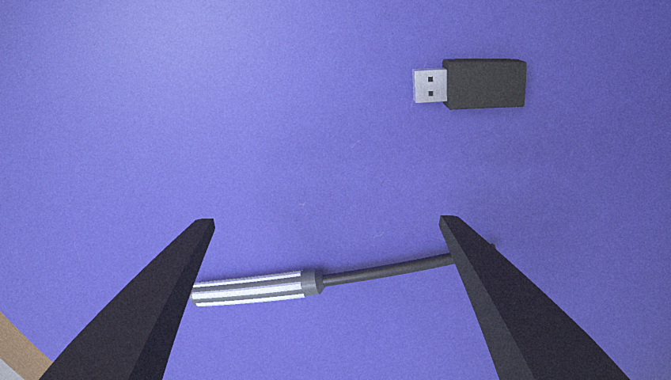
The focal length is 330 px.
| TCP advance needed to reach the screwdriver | 27 mm |
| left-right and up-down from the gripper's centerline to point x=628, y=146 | 157 mm to the right, then 19 mm up |
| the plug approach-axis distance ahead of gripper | 25 mm |
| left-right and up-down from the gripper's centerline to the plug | 53 mm to the right, then 41 mm up |
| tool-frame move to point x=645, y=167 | 179 mm to the right, then 8 mm up, then 29 mm forward |
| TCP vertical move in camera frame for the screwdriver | Down |
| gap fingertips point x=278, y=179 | 43 mm |
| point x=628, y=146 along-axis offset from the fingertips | 30 mm |
